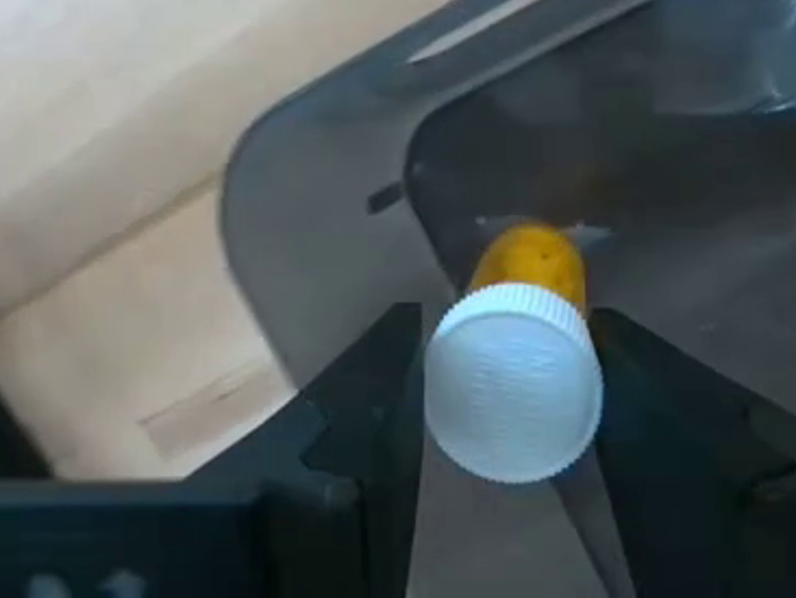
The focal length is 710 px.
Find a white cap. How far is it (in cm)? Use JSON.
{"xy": [512, 388], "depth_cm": 9.7}
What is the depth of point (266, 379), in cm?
23.2
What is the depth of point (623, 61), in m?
0.185
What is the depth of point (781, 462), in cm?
6.1
